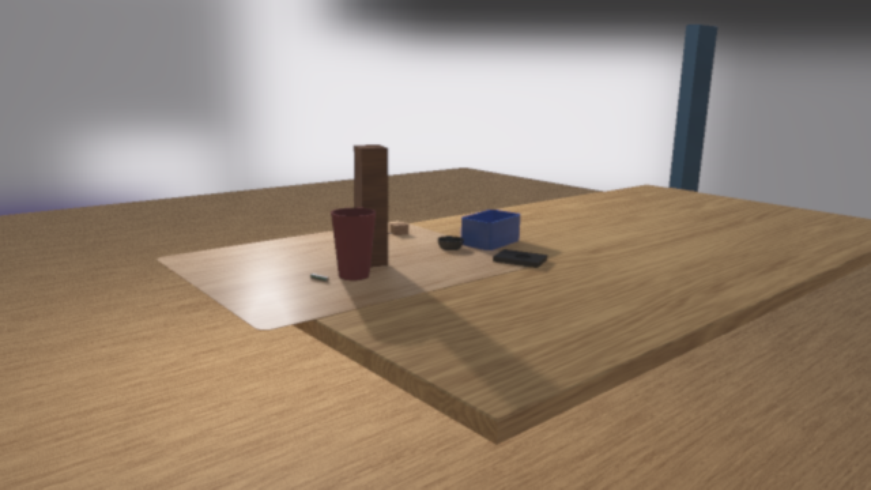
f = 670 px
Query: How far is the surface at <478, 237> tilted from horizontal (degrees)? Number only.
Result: 90
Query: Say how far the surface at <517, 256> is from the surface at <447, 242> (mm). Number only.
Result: 139
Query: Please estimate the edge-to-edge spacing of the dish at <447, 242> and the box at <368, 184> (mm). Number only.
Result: 126
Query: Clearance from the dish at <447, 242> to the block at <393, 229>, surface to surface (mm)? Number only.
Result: 110
